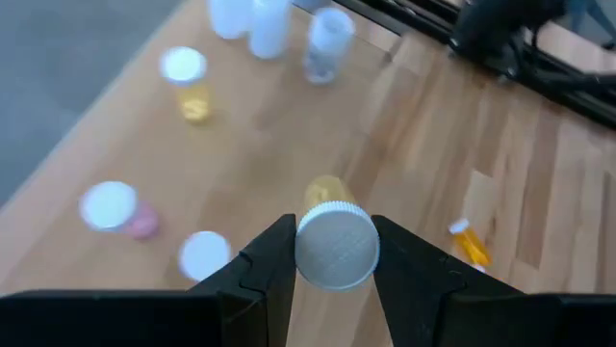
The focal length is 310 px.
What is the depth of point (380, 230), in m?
0.092
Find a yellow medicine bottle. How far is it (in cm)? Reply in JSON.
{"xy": [183, 62], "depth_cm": 20.7}
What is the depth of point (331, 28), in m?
0.240
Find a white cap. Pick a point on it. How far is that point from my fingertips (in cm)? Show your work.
Where the fingertips would meet: pixel (338, 230), depth ≈ 11.0 cm
White cap: pixel (337, 239), depth ≈ 9.3 cm
Forward = object depth - fingertip depth = 9.3 - 11.0 = -1.7 cm
Right of the fingertips ≈ -0.2 cm
Down from the fingertips ≈ 0.0 cm
Straight-line distance = √(forward² + right² + down²) = √((-1.7)² + (-0.2)² + 0.0²) = 1.7 cm
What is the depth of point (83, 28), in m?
1.349
